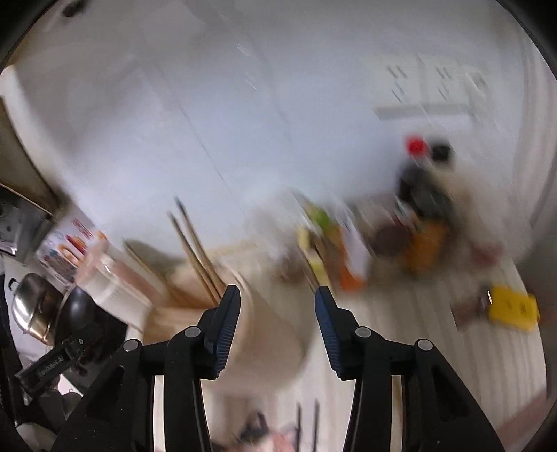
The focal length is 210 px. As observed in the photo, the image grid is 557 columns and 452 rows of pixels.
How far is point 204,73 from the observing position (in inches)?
8.35

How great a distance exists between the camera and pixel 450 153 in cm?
17.8

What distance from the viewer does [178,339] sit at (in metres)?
0.066

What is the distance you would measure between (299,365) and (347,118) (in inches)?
15.25

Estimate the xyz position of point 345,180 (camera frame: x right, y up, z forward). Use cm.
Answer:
(11.6, 9.5, 35.1)

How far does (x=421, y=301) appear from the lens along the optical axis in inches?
12.38

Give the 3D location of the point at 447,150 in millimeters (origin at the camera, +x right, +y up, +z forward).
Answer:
(197, 99, 179)

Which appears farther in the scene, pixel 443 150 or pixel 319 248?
pixel 319 248

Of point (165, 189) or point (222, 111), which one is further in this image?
point (165, 189)

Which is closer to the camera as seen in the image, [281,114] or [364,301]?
[281,114]

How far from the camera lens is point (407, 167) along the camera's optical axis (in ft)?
0.959

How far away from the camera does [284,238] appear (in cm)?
39.0

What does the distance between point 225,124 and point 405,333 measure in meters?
0.441

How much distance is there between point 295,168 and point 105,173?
0.373 meters

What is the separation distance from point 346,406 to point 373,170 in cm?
39.7

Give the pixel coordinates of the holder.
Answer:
(268, 334)

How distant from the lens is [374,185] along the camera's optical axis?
1.172 feet

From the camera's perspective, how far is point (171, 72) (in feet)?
0.661
